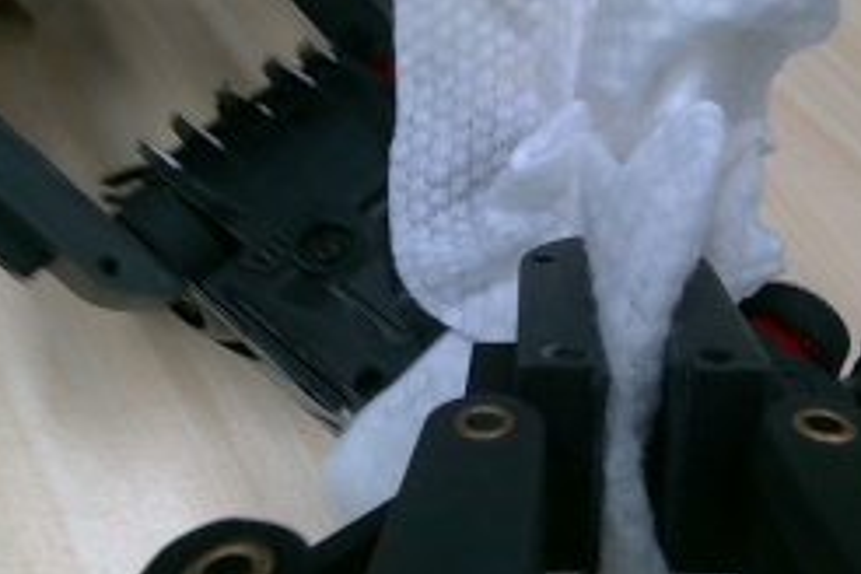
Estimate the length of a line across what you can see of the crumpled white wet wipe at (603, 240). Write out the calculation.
Real span ~ 5.6 cm
Edge pixels: (389, 217), (782, 260)
Span in pixels = sqrt((782 - 389)**2 + (260 - 217)**2) = 395 px
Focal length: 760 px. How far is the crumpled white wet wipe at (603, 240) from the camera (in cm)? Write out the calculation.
Depth = focal length * real span / span in pixels = 760 * 5.6 / 395 = 10.8 cm
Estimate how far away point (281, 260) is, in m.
0.128
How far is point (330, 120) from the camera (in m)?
0.144
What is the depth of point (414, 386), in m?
0.096
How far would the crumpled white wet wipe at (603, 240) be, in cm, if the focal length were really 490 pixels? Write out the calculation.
Depth = focal length * real span / span in pixels = 490 * 5.6 / 395 = 6.9 cm
